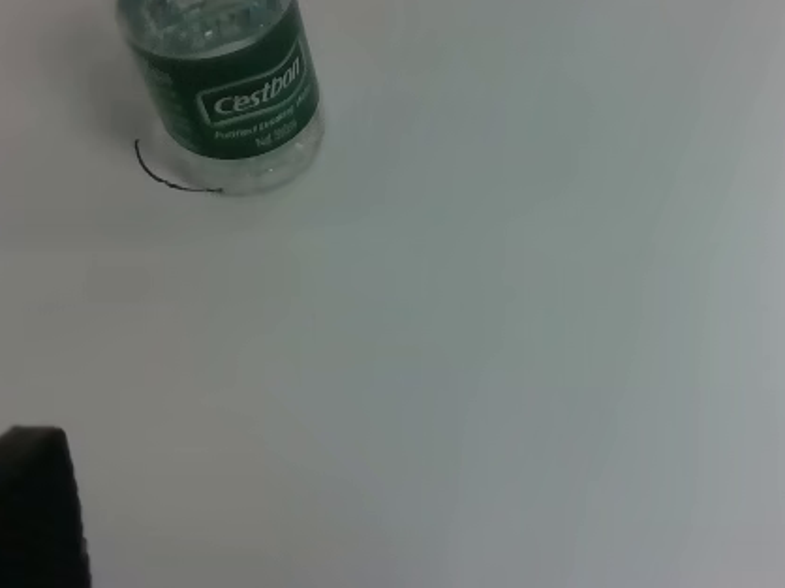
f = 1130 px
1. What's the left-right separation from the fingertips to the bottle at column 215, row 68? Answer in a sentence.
Lining my fingers up with the bottle at column 215, row 68 takes a sideways move of 10 centimetres left.
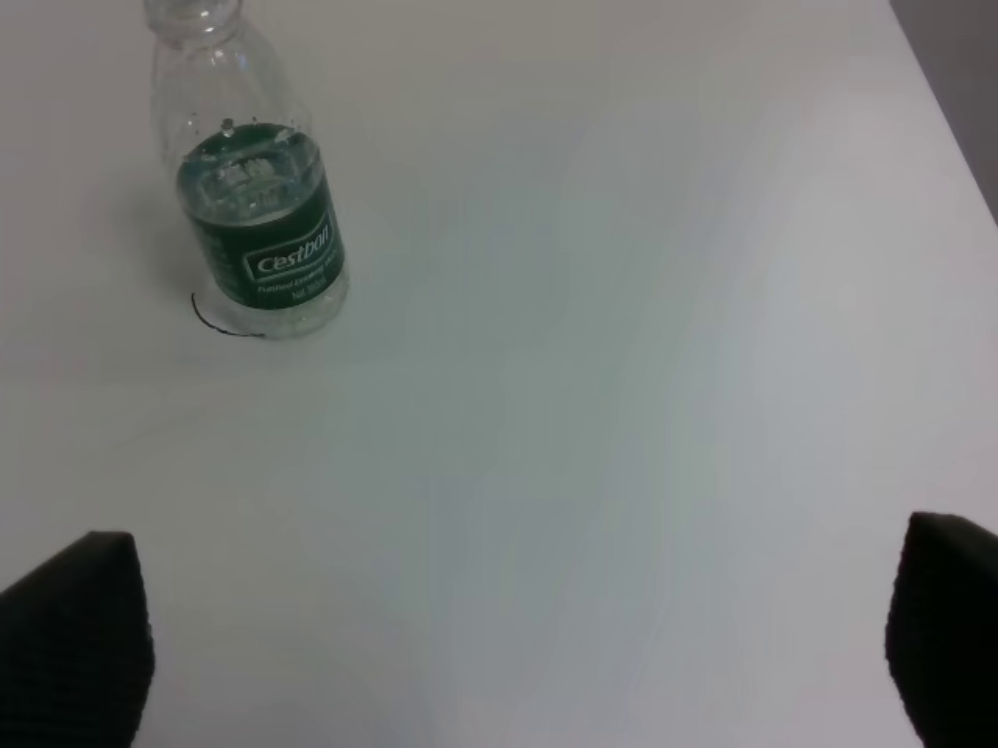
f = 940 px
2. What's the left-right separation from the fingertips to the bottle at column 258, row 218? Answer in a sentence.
Lining my fingers up with the bottle at column 258, row 218 takes a sideways move of 10 centimetres left.
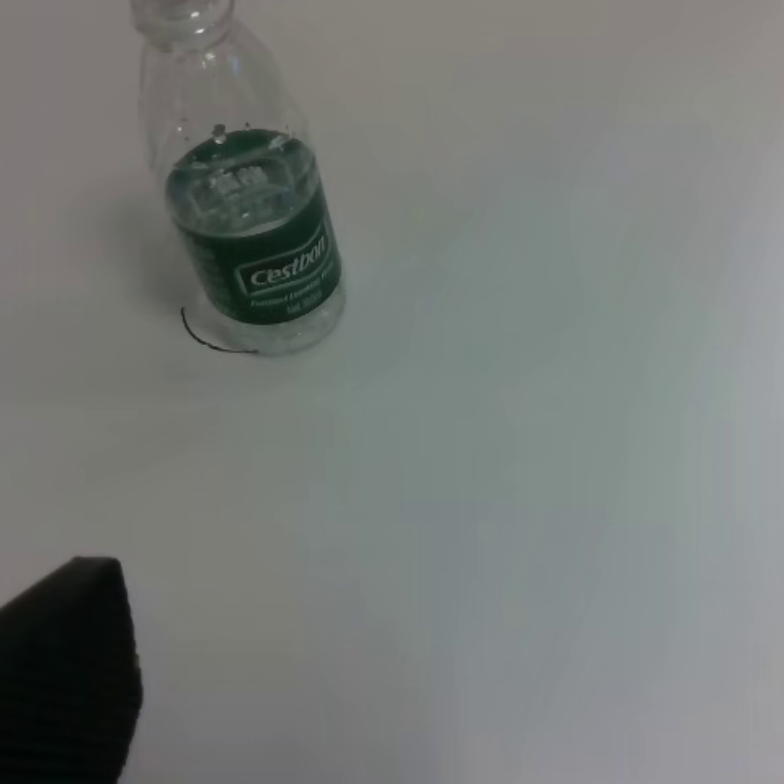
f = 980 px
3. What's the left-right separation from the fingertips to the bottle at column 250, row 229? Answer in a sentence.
Lining my fingers up with the bottle at column 250, row 229 takes a sideways move of 10 centimetres left.
